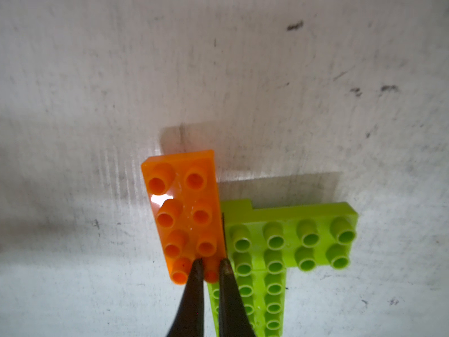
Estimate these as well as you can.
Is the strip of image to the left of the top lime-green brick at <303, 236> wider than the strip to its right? yes
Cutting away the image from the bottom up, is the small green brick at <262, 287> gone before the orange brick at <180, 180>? yes
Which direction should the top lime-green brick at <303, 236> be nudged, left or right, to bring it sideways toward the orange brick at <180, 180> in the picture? left
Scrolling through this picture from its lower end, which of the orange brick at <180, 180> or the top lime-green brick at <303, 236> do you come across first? the top lime-green brick
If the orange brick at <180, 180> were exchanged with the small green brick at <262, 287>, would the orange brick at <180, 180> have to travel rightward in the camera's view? yes
